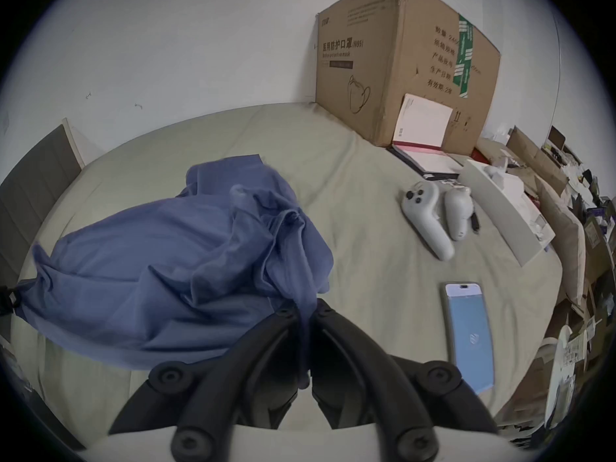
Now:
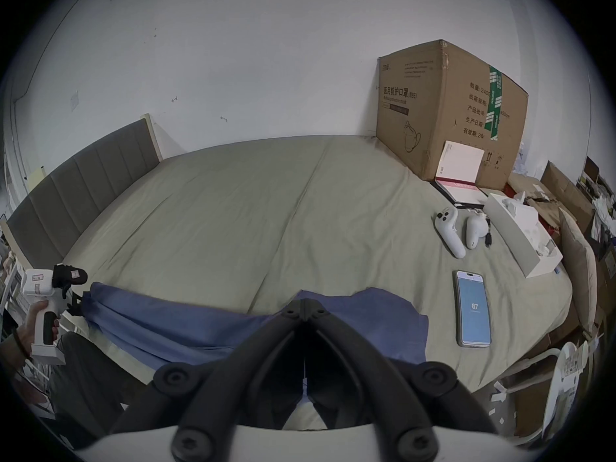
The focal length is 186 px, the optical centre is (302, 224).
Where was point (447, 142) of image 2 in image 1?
[408, 96]
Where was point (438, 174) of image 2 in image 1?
[396, 137]
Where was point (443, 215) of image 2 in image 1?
[415, 195]
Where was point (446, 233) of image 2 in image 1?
[423, 223]
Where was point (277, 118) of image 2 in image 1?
[196, 94]
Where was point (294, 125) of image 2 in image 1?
[216, 99]
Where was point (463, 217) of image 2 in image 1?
[437, 192]
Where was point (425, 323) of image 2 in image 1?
hidden
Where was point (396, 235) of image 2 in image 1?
[342, 237]
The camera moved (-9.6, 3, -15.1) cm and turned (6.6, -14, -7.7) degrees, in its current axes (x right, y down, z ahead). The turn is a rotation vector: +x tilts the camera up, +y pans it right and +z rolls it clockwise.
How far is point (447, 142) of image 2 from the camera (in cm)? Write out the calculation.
In image 1: (408, 96)
Lens distortion: too large to triangulate
Estimated depth ≈ 45.2 cm
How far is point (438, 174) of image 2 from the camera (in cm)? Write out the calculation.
In image 1: (396, 137)
Lens distortion: too large to triangulate
Estimated depth ≈ 53.0 cm
